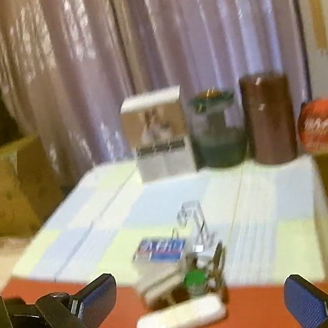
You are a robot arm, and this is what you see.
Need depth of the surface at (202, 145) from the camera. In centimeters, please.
67.3 centimeters
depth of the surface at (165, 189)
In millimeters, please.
671 millimeters
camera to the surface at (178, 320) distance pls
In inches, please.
13.1 inches
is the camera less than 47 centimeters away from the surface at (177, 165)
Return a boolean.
false
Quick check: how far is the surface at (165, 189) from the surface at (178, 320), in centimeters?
36.3 centimeters
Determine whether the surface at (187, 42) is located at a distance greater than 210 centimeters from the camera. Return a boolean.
false
